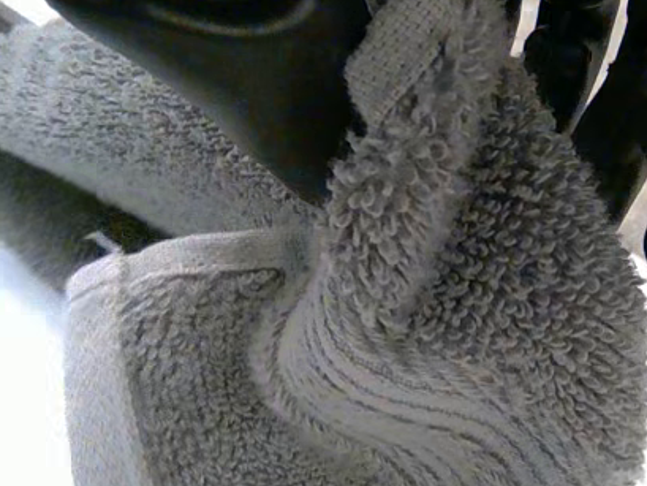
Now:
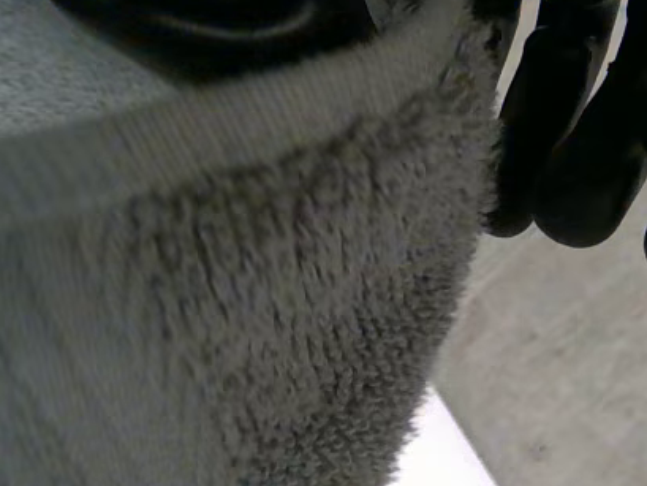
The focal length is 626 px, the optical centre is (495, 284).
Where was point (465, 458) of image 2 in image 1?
out of view
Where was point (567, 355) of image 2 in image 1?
out of view
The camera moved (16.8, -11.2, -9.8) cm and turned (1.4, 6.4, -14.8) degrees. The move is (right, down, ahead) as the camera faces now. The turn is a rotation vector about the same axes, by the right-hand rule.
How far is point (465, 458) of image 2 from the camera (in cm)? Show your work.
Same point in image 1: out of view, so can't triangulate
Estimated depth ≈ 77.0 cm
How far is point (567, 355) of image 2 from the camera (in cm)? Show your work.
Same point in image 1: out of view, so can't triangulate
Estimated depth ≈ 74.8 cm
